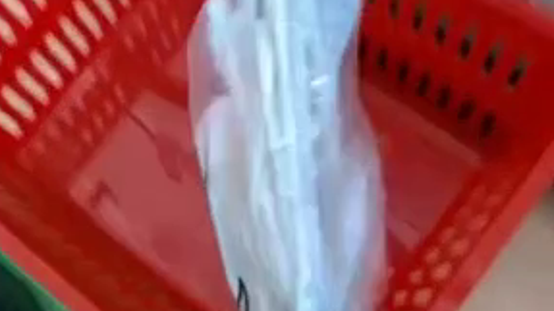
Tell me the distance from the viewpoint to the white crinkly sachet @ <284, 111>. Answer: 11.3 centimeters
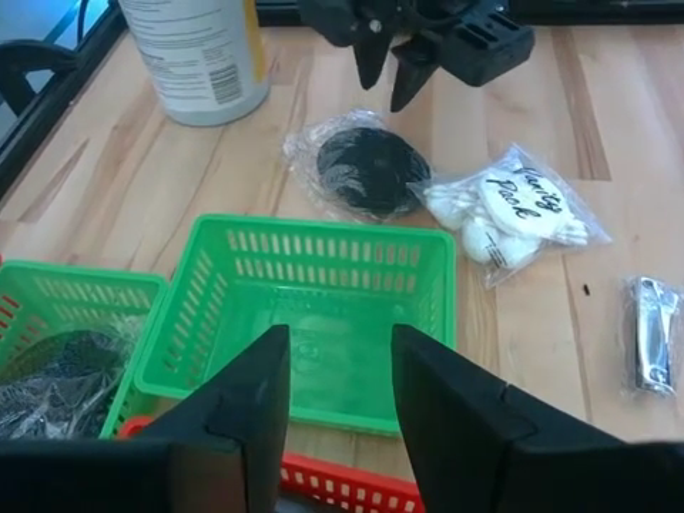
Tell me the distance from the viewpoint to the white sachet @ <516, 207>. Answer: 30.6 centimeters
